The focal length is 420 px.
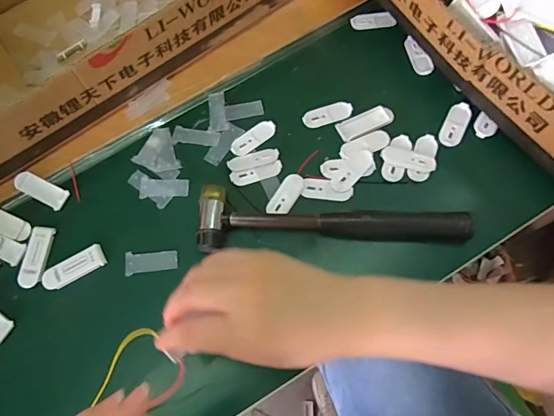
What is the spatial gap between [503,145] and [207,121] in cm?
28.6

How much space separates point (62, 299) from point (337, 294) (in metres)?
0.251

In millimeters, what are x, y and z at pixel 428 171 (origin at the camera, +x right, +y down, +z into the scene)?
(141, -34, 401)

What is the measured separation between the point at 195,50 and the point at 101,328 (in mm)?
293

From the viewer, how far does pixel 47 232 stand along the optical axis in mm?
381

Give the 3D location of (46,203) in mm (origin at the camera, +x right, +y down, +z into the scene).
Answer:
(-225, -4, 391)

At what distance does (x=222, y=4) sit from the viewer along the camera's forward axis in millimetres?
399

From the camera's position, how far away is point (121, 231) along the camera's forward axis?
387 mm

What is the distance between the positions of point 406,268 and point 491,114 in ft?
0.557

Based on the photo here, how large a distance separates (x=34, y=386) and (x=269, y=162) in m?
0.288

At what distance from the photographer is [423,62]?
1.449 feet

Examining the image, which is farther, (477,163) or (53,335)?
(477,163)

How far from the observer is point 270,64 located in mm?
455

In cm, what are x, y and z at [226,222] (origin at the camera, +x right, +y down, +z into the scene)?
(-4.6, 1.3, 37.3)

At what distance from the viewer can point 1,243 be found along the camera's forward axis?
37.8 centimetres

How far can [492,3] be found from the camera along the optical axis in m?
0.352

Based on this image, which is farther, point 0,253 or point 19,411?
point 0,253

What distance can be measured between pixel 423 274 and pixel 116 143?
1.062ft

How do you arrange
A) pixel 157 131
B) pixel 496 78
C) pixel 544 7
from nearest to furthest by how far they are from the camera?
pixel 544 7
pixel 496 78
pixel 157 131

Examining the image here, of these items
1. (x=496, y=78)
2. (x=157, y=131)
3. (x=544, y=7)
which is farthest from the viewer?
(x=157, y=131)

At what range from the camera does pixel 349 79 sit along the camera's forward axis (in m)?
0.443

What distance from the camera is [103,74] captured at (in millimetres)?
369
